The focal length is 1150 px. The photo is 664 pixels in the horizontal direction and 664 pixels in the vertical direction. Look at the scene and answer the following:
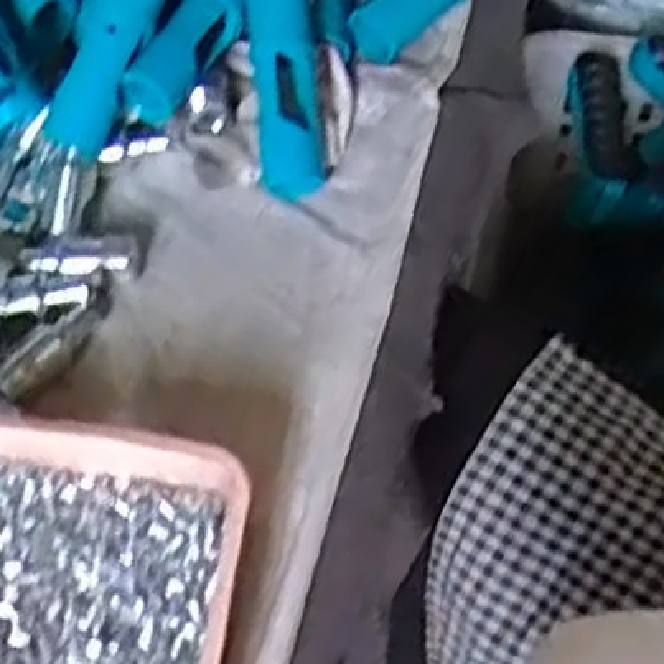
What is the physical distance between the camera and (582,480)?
57.3 cm

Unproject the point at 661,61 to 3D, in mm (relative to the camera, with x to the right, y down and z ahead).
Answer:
(257, -211, 891)

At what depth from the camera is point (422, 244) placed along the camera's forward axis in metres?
0.525

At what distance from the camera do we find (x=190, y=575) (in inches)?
16.83

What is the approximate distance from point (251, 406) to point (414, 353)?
3.12 inches

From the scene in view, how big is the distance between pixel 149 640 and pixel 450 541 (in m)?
0.218

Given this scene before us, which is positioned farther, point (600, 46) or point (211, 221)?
point (600, 46)

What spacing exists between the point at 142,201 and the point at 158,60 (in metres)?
0.068

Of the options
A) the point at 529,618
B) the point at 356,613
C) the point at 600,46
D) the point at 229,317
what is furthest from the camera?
the point at 600,46

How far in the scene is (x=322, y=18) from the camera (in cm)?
55.6

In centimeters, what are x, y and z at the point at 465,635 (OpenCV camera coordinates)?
(6.8, 15.5, 59.4)

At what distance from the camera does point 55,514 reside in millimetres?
448

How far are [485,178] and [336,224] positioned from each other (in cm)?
9.8

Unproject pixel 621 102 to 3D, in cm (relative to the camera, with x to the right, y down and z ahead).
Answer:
(24.1, -19.1, 95.1)

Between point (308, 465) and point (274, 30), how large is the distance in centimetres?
20.4

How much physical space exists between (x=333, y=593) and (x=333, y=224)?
17.1cm

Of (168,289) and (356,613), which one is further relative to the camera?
(168,289)

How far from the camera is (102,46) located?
519 millimetres

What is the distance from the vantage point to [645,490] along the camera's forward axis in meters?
0.570

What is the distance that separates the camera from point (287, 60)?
53.1 cm

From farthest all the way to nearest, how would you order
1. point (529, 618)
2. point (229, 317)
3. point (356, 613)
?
1. point (529, 618)
2. point (229, 317)
3. point (356, 613)

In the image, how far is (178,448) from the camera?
0.428 metres

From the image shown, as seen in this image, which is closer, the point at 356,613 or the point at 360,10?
the point at 356,613
